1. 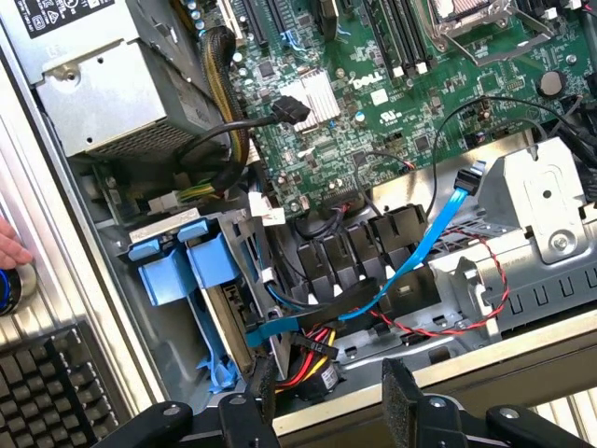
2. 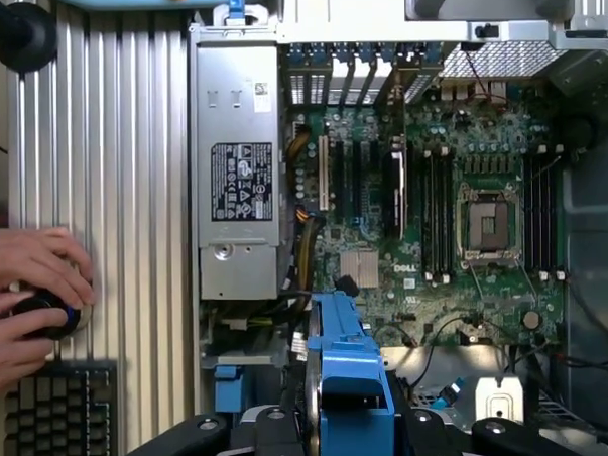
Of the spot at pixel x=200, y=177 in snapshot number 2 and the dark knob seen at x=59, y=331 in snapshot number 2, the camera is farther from the dark knob seen at x=59, y=331 in snapshot number 2.
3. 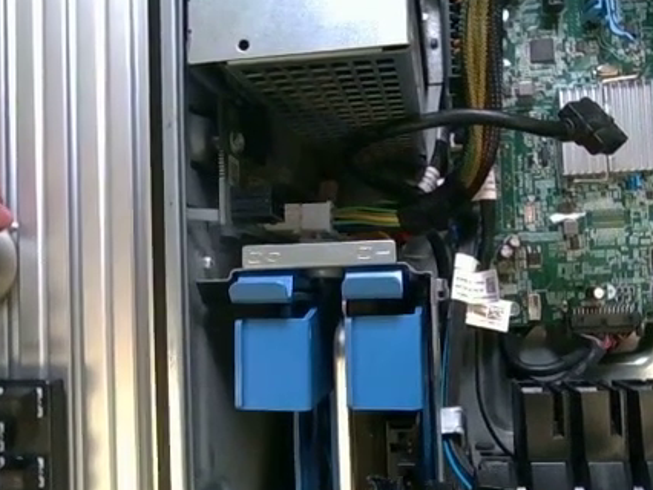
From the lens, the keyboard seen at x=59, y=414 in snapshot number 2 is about 46.4cm away.
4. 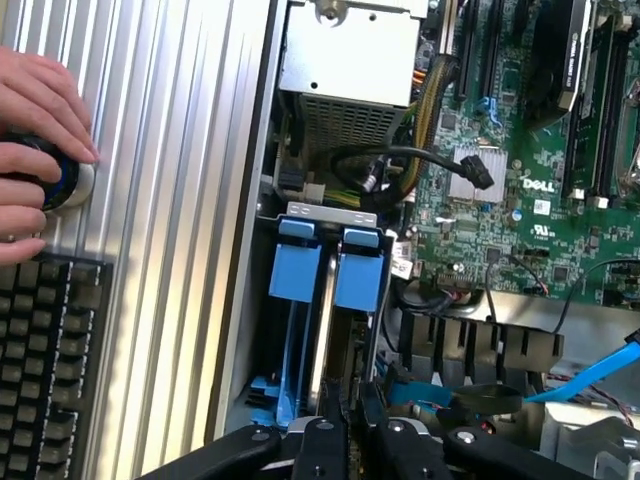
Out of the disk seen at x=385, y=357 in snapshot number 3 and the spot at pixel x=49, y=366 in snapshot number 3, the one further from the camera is the spot at pixel x=49, y=366 in snapshot number 3.
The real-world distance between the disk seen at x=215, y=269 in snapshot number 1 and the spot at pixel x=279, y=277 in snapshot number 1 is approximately 11.8cm.
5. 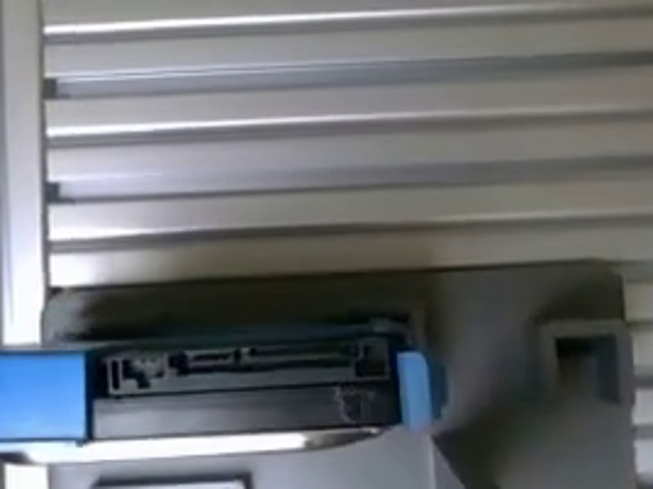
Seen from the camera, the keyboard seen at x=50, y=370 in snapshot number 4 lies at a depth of 32.2cm.
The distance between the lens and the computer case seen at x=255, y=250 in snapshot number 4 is 19.9cm.
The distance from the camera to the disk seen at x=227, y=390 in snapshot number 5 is 20.7cm.
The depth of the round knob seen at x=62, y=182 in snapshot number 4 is 32.9cm.
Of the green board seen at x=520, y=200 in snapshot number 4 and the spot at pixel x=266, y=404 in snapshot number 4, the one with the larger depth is the green board seen at x=520, y=200 in snapshot number 4.
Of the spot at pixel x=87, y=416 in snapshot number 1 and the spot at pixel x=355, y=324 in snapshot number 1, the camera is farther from the spot at pixel x=87, y=416 in snapshot number 1.
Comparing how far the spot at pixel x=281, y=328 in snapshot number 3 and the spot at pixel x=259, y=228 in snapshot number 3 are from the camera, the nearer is the spot at pixel x=281, y=328 in snapshot number 3.
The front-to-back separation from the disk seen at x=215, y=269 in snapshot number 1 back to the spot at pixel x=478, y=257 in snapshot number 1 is 5.1cm.
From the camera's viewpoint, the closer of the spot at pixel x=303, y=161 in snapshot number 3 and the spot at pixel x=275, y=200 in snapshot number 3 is the spot at pixel x=275, y=200 in snapshot number 3.
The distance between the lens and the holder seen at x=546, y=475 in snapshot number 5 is 35.0cm.
